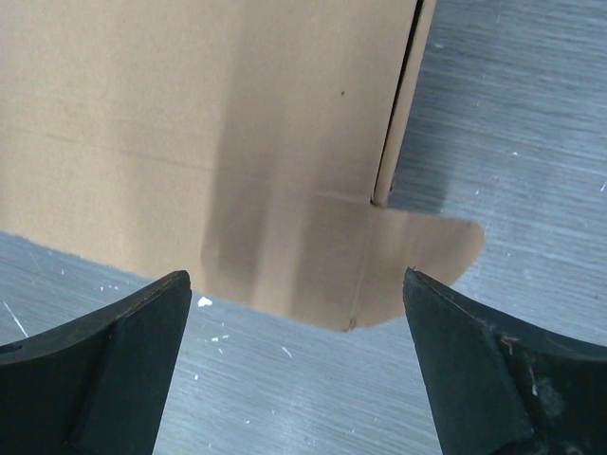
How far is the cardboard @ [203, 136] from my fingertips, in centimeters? 6.9
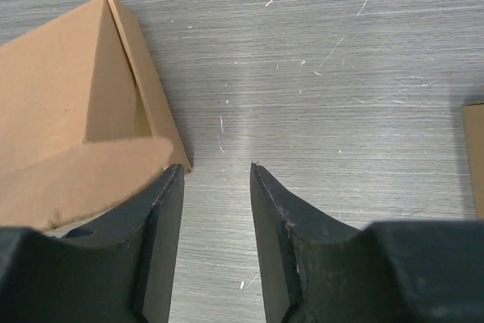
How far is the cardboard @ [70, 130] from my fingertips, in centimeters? 10.1
